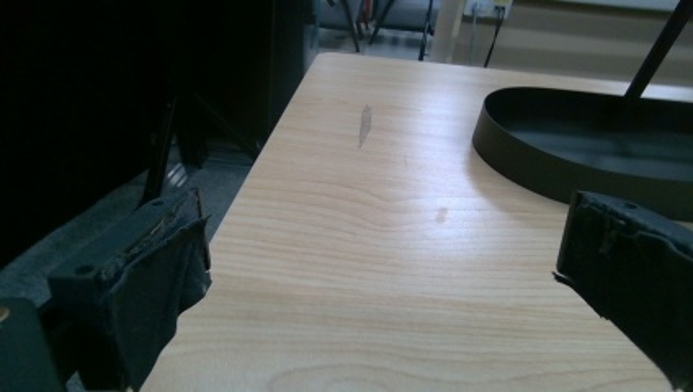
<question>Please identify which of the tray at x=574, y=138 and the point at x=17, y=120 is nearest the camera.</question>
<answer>The tray at x=574, y=138.</answer>
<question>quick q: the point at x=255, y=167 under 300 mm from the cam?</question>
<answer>Yes.</answer>
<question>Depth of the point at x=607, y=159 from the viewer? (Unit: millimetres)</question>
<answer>Roughly 287 mm.</answer>
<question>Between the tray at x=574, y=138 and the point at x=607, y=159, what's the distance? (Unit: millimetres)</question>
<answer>Roughly 39 mm.</answer>
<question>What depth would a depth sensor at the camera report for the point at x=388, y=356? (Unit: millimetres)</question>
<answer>Roughly 137 mm.</answer>
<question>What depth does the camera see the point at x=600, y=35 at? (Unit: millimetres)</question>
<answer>Roughly 978 mm.</answer>
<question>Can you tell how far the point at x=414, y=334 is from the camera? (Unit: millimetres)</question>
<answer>Roughly 146 mm.</answer>
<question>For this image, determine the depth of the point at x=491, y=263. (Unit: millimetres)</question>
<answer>Roughly 183 mm.</answer>
